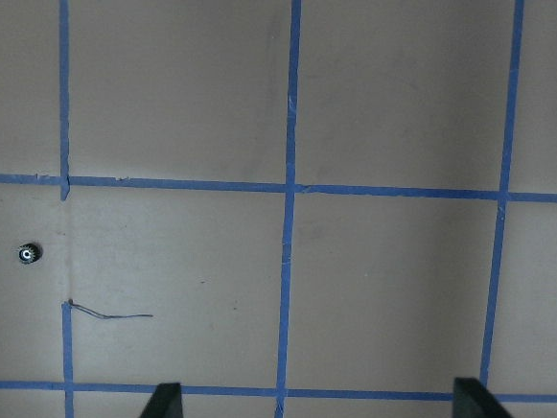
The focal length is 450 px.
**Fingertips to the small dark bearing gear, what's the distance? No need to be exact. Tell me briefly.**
I'd put it at 44 centimeters.

